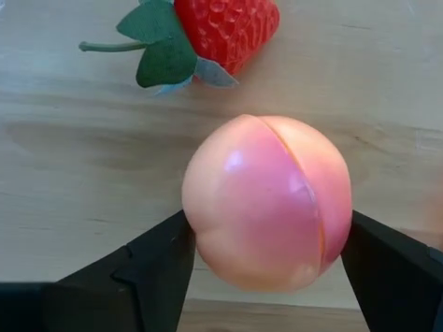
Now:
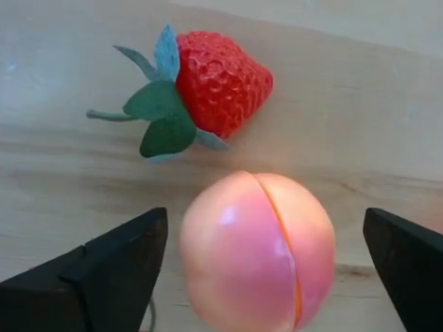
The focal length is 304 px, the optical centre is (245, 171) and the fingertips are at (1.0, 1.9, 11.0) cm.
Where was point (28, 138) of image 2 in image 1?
[23, 87]
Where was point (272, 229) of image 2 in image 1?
[285, 166]
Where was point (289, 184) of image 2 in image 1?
[298, 124]
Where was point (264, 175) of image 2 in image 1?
[271, 117]
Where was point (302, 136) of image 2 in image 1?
[311, 81]
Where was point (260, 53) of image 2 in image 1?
out of view
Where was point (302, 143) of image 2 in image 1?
[311, 89]
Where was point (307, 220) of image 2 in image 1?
[322, 156]
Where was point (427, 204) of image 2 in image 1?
out of view
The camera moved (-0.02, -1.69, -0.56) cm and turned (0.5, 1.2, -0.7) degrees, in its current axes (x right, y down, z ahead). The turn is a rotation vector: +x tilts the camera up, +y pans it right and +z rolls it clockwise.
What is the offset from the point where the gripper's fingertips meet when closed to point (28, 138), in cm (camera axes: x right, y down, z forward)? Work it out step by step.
Same point in image 1: (23, 87)
Lens distortion: small
Without the rotation = (23, 87) rotated by (-0.5, -1.2, 0.7) degrees = (15, 86)
Disparity in y = 86 - 138 = -52 px
Pixels from centre = 86 - 171 = -85 px
Depth = (focal length * move down - pixels from centre * move ahead) / disparity = (304 * (-1.69) - (-85) * (-0.56)) / (-52) = (-513.76 - 47.6) / (-52) = -561.36 / (-52) = 10.8 cm
Right of the camera = (x - centre x) * depth / focal length = (28 - 245) * 10.8 / 304 = -7.7 cm
Down from the camera = (y - centre y) * depth / focal length = (138 - 171) * 10.8 / 304 = -1.2 cm
From the fingertips = (right, down, depth) - fingertips = (-7.7, -1.2, 10.8) - (1.0, 1.9, 11.0) = (-8.7, -3.1, -0.2) cm
Between the fingers? no
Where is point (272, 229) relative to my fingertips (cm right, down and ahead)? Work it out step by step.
Same point in image 1: (285, 166)
Lens distortion: small
Without the rotation = (285, 166) rotated by (-0.5, -1.2, 0.7) degrees = (279, 169)
Disparity in y = 169 - 229 = -60 px
Pixels from centre = 169 - 171 = -2 px
Depth = (focal length * move down - pixels from centre * move ahead) / disparity = (304 * (-1.69) - (-2) * (-0.56)) / (-60) = (-513.76 - 1.12) / (-60) = -514.88 / (-60) = 8.6 cm
Right of the camera = (x - centre x) * depth / focal length = (272 - 245) * 8.6 / 304 = 0.8 cm
Down from the camera = (y - centre y) * depth / focal length = (229 - 171) * 8.6 / 304 = 1.6 cm
From the fingertips = (right, down, depth) - fingertips = (0.8, 1.6, 8.6) - (1.0, 1.9, 11.0) = (-0.2, -0.3, -2.4) cm
Between the fingers? maybe
